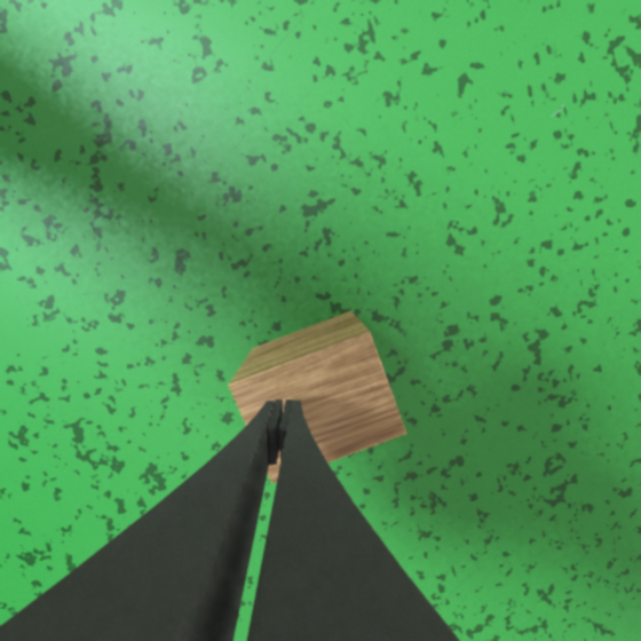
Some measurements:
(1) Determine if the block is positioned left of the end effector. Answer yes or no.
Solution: No
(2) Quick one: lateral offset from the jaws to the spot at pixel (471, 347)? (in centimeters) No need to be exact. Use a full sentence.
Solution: With respect to the gripper tips, the lateral displacement of the spot at pixel (471, 347) is 9 cm right.
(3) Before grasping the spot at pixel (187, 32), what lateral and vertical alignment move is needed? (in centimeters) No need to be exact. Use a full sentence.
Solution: To face the spot at pixel (187, 32) head-on, the hand should translate 5 cm left and 15 cm up.
